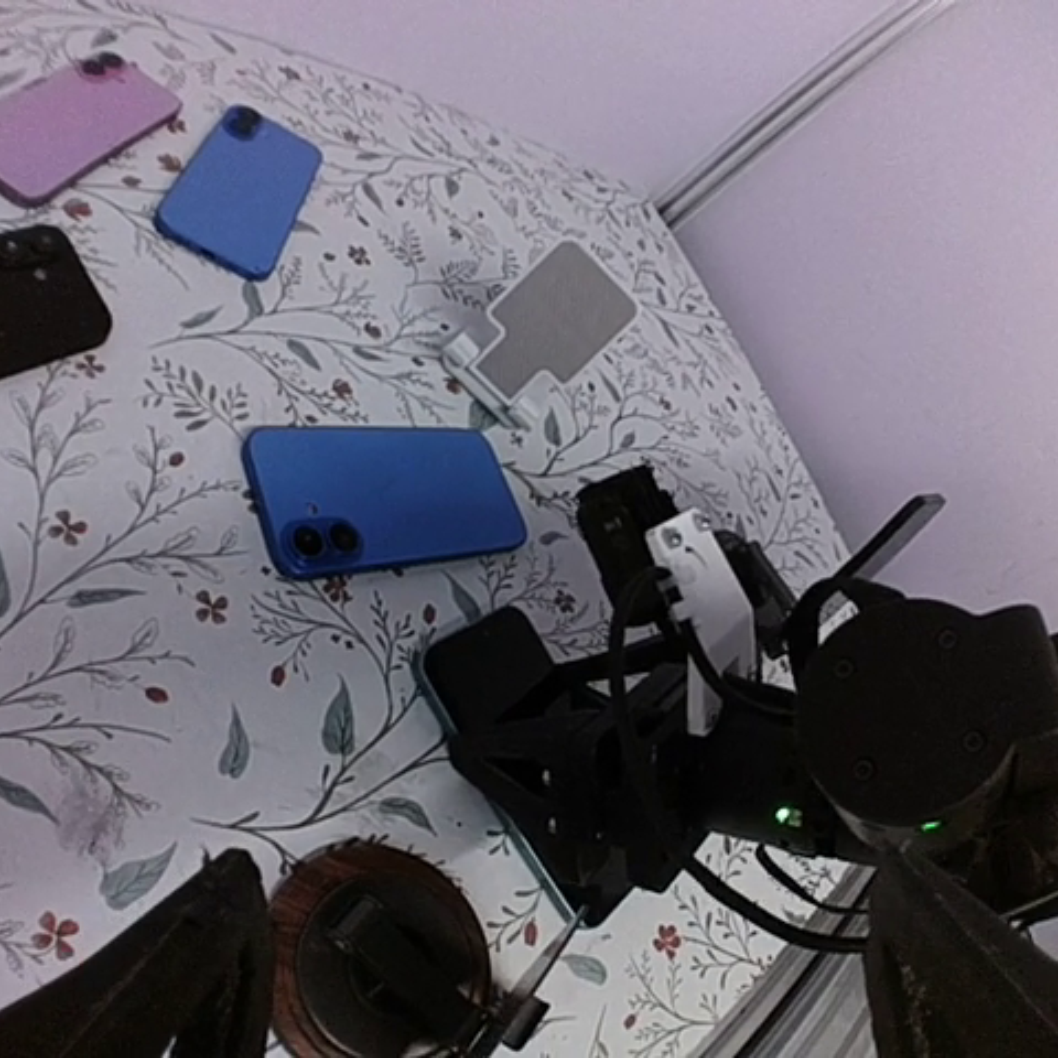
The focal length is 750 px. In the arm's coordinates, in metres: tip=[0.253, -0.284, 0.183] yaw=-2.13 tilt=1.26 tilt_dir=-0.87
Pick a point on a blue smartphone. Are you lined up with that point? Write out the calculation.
Blue smartphone: at (232, 203)
Spot straight below the gripper: (191, 939)
Offset right in the image ≈ -0.092 m (measured parallel to the ground, though from here the point appears right of the landing spot)
Offset up in the image ≈ 0.338 m
Image right, in the arm's axes = (cos(yaw), sin(yaw)) = (cos(-2.13), sin(-2.13)) = (-0.531, -0.848)
Image up, in the arm's axes = (-sin(yaw), cos(yaw)) = (0.848, -0.531)
Move = offset right × image right + offset up × image up = -0.092 × (-0.531, -0.848) + 0.338 × (0.848, -0.531) = (0.335, -0.101) m
Goal = tip + move = (0.253, -0.284) + (0.335, -0.101) = (0.588, -0.385) m
Length of the move = √(0.335² + (-0.101)²) = 0.350 m
Lined up (within 0.02 m)? 0.350 ≥ 0.02, so no
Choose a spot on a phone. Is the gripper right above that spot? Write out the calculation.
Phone: at (349, 497)
Spot straight below the gripper: (191, 939)
Offset right in the image ≈ 0.022 m
Offset up in the image ≈ 0.193 m
Image right, in the arm's axes = (cos(yaw), sin(yaw)) = (cos(-2.13), sin(-2.13)) = (-0.531, -0.848)
Image up, in the arm's axes = (-sin(yaw), cos(yaw)) = (0.848, -0.531)
Move = offset right × image right + offset up × image up = 0.022 × (-0.531, -0.848) + 0.193 × (0.848, -0.531) = (0.152, -0.121) m
Goal = tip + move = (0.253, -0.284) + (0.152, -0.121) = (0.405, -0.405) m
Length of the move = √(0.152² + (-0.121)²) = 0.194 m
Lined up (within 0.02 m)? 0.194 ≥ 0.02, so no
